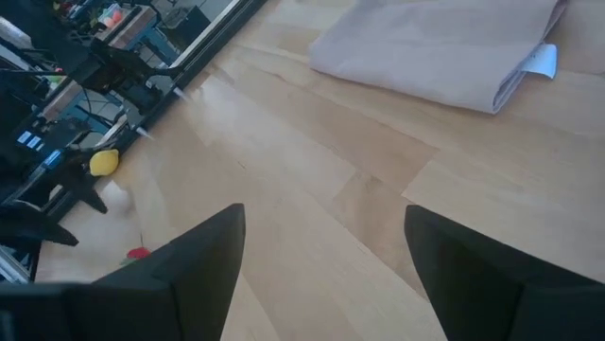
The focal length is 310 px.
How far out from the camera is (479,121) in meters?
0.235

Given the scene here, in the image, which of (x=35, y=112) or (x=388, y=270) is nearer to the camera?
(x=388, y=270)

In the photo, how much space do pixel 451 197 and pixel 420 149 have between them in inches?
2.02

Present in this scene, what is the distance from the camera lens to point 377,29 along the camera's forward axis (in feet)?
1.178

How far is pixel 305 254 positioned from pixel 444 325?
17.6 cm

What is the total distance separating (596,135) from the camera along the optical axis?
186 mm

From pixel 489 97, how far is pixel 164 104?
59.1cm

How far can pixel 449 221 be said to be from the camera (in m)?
0.091

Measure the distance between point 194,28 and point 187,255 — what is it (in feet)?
8.788

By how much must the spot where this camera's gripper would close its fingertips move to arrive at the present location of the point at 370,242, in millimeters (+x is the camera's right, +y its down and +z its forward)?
(41, 35, 121)

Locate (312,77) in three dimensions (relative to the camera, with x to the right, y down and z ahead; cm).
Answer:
(1.5, -12.1, 39.8)

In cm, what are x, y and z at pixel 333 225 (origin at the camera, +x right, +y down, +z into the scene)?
(2.7, 4.6, 25.6)

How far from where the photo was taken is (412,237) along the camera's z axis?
102mm

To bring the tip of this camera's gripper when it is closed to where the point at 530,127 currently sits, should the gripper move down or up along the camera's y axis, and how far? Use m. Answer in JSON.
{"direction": "up", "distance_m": 0.049}

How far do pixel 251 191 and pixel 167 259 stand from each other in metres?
0.274

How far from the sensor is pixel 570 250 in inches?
6.46

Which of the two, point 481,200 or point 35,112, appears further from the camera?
point 35,112

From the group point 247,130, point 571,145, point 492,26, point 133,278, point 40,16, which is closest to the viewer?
point 133,278

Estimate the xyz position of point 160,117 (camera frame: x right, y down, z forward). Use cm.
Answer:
(-28.9, -10.9, 63.0)

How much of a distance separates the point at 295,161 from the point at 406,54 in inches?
6.14

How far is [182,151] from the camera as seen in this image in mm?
488

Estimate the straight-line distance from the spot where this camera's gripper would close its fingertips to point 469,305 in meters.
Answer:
0.048

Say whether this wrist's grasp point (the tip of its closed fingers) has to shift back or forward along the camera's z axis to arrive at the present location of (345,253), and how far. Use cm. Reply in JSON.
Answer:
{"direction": "forward", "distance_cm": 12.7}

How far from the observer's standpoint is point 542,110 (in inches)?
8.36

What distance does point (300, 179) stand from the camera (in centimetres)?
30.8

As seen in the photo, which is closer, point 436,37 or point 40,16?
point 436,37

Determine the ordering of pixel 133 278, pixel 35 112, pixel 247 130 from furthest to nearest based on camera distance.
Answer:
pixel 35 112 → pixel 247 130 → pixel 133 278
